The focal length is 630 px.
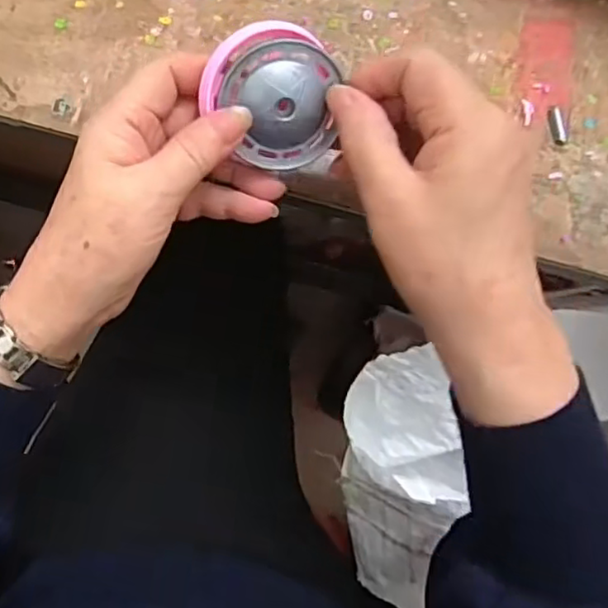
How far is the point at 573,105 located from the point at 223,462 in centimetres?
32.5

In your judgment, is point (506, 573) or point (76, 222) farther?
point (506, 573)

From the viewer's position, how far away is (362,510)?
17.77 inches

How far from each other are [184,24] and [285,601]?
332mm

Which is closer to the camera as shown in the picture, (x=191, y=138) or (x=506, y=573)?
(x=191, y=138)

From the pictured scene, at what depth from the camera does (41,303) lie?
0.25 m

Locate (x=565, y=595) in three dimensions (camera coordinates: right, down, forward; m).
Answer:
(0.092, 0.104, 0.277)

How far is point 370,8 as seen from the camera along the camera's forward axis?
14.17 inches

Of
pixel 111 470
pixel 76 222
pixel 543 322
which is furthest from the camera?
pixel 111 470

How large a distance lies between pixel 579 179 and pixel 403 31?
0.12 metres

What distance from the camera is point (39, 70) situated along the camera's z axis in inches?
12.41

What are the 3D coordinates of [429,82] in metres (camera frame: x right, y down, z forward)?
(0.048, -0.089, 0.252)

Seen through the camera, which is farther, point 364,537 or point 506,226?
point 364,537

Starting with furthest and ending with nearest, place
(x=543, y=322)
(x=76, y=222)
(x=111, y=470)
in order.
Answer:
(x=111, y=470)
(x=543, y=322)
(x=76, y=222)

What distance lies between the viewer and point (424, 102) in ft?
0.83

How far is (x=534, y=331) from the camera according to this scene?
0.882 feet

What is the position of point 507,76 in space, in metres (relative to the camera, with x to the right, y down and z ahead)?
(0.114, -0.132, 0.372)

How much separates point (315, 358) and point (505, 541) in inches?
10.58

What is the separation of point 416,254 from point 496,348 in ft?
0.14

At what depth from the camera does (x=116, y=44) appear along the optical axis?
0.33m

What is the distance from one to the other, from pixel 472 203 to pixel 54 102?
0.22 meters

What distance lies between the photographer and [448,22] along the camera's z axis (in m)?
0.37

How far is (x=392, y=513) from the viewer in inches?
17.14
